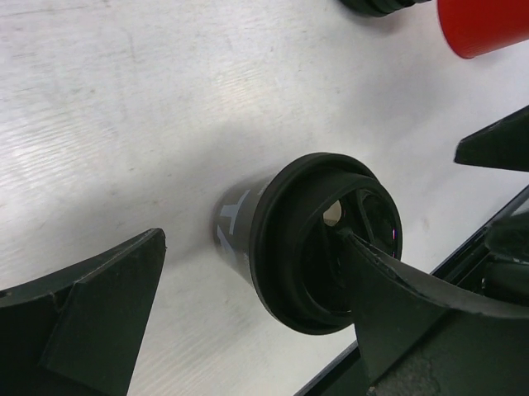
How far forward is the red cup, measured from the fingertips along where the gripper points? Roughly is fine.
approx. 28 cm
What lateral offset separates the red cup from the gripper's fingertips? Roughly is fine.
23 cm to the right
